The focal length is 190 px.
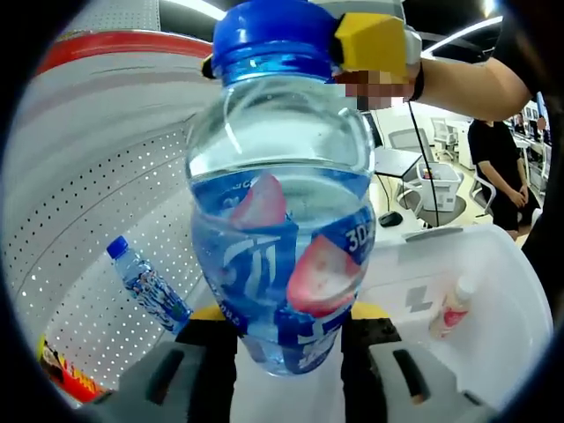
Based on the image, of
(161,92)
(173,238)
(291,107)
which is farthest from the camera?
(173,238)

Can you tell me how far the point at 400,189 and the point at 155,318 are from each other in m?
1.402

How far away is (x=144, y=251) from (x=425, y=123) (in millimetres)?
4796

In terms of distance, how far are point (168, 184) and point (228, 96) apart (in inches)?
16.45

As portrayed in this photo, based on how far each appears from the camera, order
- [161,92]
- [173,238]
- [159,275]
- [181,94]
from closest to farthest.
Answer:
[161,92] → [181,94] → [159,275] → [173,238]

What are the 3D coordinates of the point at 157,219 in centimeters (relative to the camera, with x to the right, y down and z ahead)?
(-28.8, 1.2, 33.6)

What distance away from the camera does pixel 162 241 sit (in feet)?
1.122

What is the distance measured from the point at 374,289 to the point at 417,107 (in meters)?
4.501

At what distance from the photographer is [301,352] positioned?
0.068 metres

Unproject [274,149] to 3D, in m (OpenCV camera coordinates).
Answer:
(-0.004, -0.018, 0.050)

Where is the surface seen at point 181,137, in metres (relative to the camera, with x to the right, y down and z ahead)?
(-0.283, -0.204, 0.407)

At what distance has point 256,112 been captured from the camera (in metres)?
0.049

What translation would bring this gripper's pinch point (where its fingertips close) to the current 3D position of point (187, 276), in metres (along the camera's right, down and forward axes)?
(-0.243, 0.100, 0.263)

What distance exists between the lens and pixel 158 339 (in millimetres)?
246

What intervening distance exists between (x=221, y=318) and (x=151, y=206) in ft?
1.186

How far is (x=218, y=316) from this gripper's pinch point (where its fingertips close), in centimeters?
5.2

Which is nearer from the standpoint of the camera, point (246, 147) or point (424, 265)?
point (246, 147)

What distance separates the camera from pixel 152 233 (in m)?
0.321

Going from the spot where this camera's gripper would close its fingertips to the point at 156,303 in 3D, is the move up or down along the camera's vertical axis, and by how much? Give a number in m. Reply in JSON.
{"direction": "down", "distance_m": 0.092}

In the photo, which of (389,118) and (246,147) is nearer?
(246,147)

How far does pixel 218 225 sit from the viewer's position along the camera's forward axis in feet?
0.179

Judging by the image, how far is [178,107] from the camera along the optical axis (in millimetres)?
257

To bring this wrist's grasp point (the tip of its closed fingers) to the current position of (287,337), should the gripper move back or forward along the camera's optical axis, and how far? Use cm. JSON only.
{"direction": "back", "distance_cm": 6.4}

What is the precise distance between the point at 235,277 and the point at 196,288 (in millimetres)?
399

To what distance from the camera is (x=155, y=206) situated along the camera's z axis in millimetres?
334

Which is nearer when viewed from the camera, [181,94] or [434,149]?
[181,94]

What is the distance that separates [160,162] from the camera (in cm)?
35.0
